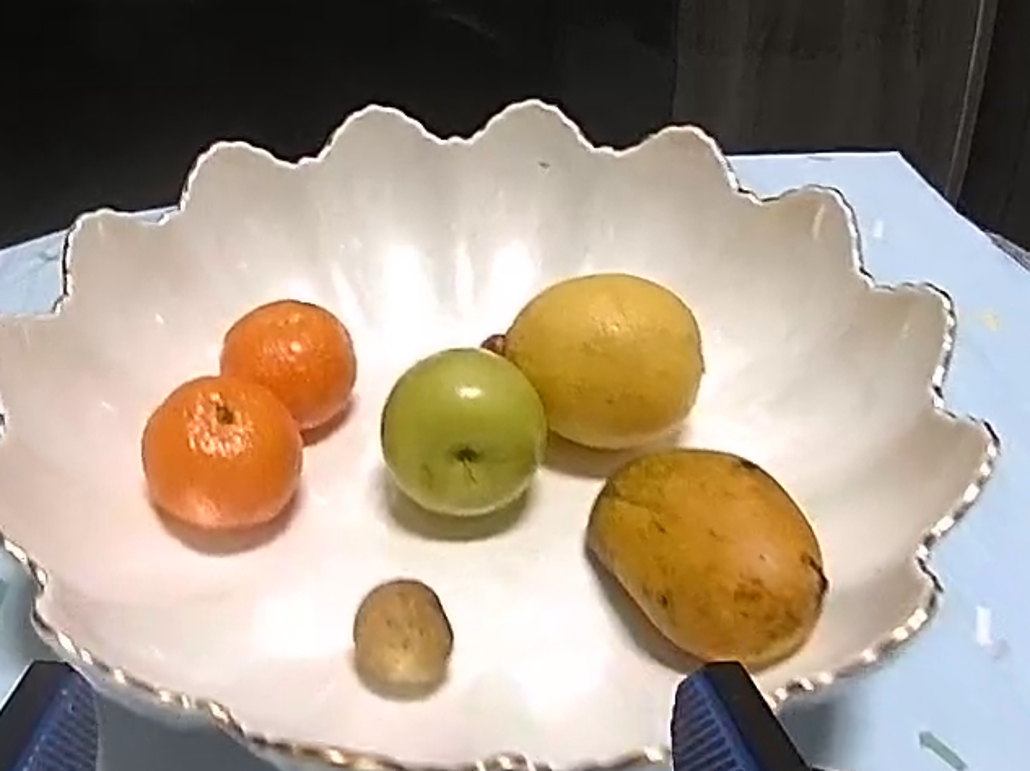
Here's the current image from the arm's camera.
**Reading this photo left to right like a line of text, which comes first, the mango or the small brown fruit seen at (401, 635)?**
the small brown fruit

**A scanner reads this picture one horizontal line at a time, beginning with the bottom line. Which of the mango or the lemon does it reach first?**
the mango

**If a waterline drawn on the image rose steadily from its bottom edge, which of the mango or the lemon would it reach first?**
the mango

**Looking at a see-through print of this image from the printed side, is the mango to the left or right of the green apple?**
right

**From the camera's view, to catch the lemon before it topples sideways into the small brown fruit seen at (401, 635), put the support on its right or left side?**
left

